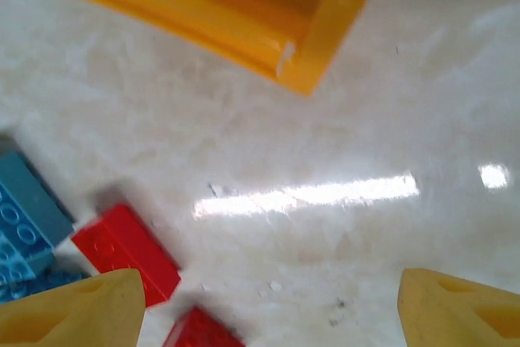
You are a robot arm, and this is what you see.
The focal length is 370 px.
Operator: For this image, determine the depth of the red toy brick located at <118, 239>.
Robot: 21 centimeters
